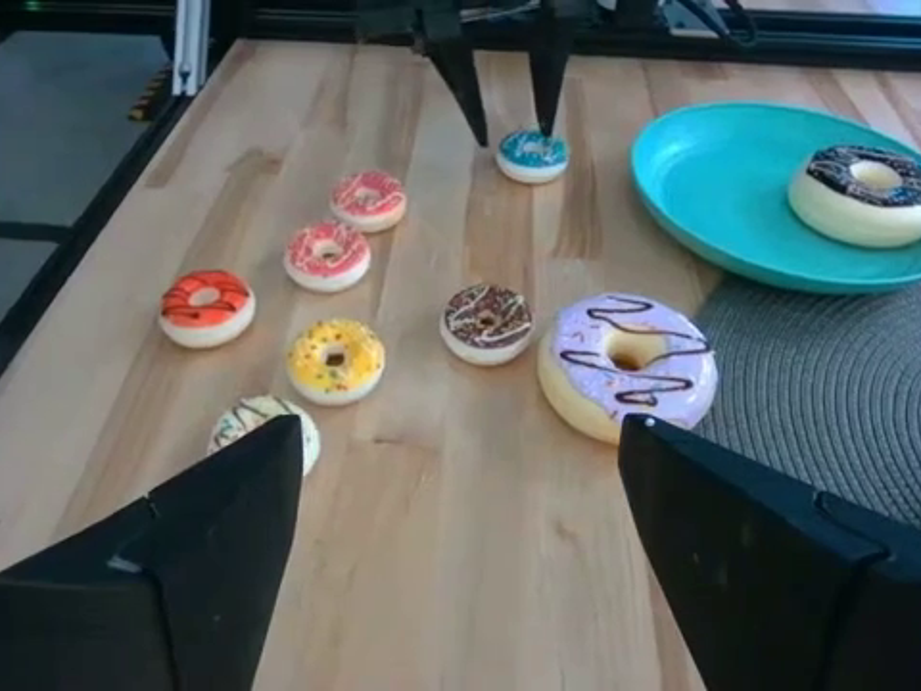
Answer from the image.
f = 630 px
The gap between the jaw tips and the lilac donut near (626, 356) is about 217 millimeters.
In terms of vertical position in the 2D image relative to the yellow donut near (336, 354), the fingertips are further down.
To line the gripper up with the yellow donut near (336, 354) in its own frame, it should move 51 millimeters to the left and 61 millimeters down.
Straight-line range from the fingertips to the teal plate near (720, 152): 427 millimeters.
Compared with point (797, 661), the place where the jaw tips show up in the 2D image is higher.
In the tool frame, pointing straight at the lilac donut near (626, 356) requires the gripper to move down.
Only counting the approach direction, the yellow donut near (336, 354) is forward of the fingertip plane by 196 millimeters.
